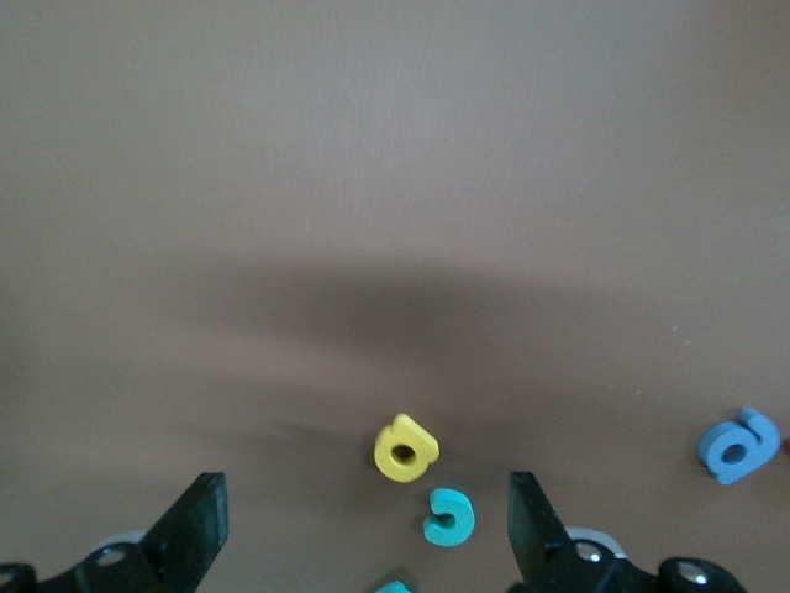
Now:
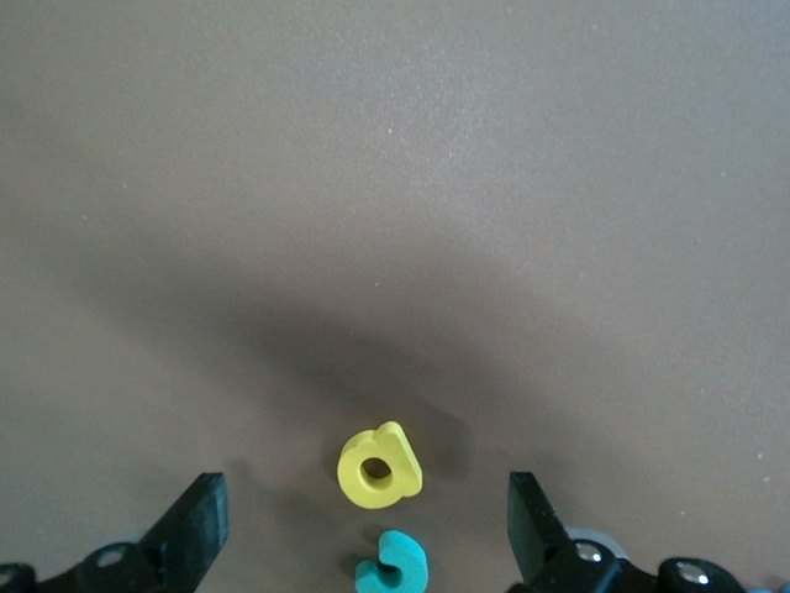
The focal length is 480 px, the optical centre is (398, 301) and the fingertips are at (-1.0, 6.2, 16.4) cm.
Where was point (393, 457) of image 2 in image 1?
[411, 440]
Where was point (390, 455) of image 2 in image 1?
[408, 440]
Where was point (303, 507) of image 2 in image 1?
[359, 491]
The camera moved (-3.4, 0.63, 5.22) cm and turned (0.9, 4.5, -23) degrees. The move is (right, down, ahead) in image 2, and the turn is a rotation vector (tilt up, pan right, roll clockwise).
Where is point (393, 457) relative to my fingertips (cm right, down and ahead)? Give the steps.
Same point in image 1: (411, 440)
Lens distortion: small
Without the rotation = (411, 440) rotated by (-0.9, -4.5, 23) degrees = (317, 435)
Disparity in x = 317 - 393 = -76 px
Pixels from centre = 317 - 398 = -81 px
Depth = (focal length × move right - pixels from centre × move ahead) / disparity = (480 × (-3.4) - (-81) × 5.22) / (-76) = (-1632 - (-422.82)) / (-76) = -1209.18 / (-76) = 15.9 cm
Right of the camera = (x - centre x) × depth / focal length = (393 - 398) × 15.9 / 480 = -0.2 cm
Down from the camera = (y - centre y) × depth / focal length = (457 - 301) × 15.9 / 480 = 5.2 cm
Offset = (right, down, depth) - fingertips = (-0.2, 5.2, 15.9) - (-1.0, 6.2, 16.4) = (0.8, -1.0, -0.5) cm
Would the fingertips close on that exact spot? maybe
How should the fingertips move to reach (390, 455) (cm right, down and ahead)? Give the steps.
Same point in image 1: (408, 440)
Lens distortion: small
Without the rotation = (408, 440) rotated by (-0.9, -4.5, 23) degrees = (314, 434)
Disparity in x = 314 - 390 = -76 px
Pixels from centre = 314 - 398 = -84 px
Depth = (focal length × move right - pixels from centre × move ahead) / disparity = (480 × (-3.4) - (-84) × 5.22) / (-76) = (-1632 - (-438.48)) / (-76) = -1193.52 / (-76) = 15.7 cm
Right of the camera = (x - centre x) × depth / focal length = (390 - 398) × 15.7 / 480 = -0.3 cm
Down from the camera = (y - centre y) × depth / focal length = (455 - 301) × 15.7 / 480 = 5.0 cm
Offset = (right, down, depth) - fingertips = (-0.3, 5.0, 15.7) - (-1.0, 6.2, 16.4) = (0.7, -1.2, -0.7) cm
Would the fingertips close on that exact spot? maybe
